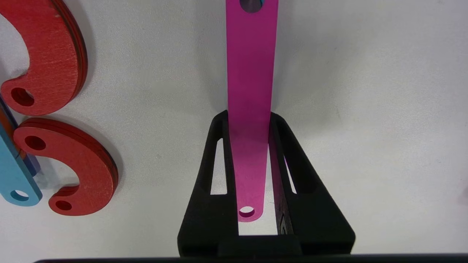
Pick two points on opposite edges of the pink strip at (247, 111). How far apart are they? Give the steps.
True size ≈ 1.9 cm
Edge pixels: (228, 111), (270, 111)
Size in the image = 270 − 228 = 42 px
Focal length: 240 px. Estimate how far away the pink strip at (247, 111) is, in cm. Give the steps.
Depth = focal length × true size ÷ size in the image = 240 × 1.9 ÷ 42 = 10.9 cm
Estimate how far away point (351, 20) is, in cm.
10.4
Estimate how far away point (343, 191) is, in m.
0.161
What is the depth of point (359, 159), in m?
0.146
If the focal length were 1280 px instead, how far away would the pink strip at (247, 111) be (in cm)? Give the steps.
Depth = focal length × true size ÷ size in the image = 1280 × 1.9 ÷ 42 = 57.9 cm
